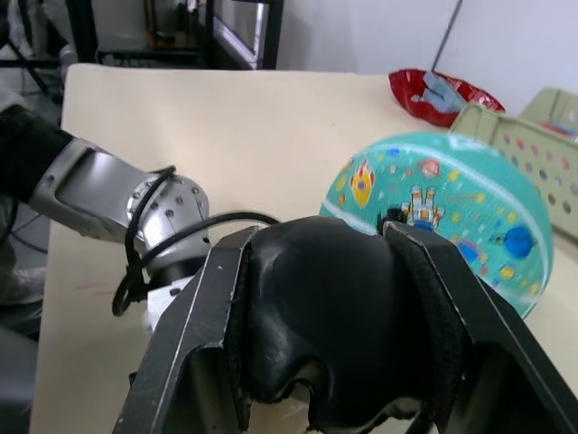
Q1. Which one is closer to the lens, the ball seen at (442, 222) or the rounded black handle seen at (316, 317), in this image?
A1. The rounded black handle.

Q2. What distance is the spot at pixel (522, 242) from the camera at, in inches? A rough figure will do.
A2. 8 inches.

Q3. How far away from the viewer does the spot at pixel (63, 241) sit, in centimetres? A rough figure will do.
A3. 33 centimetres.

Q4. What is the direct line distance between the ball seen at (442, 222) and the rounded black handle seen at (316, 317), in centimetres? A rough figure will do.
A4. 18 centimetres.

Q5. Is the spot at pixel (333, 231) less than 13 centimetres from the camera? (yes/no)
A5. Yes.

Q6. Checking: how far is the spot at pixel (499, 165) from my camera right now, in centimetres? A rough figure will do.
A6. 22 centimetres.

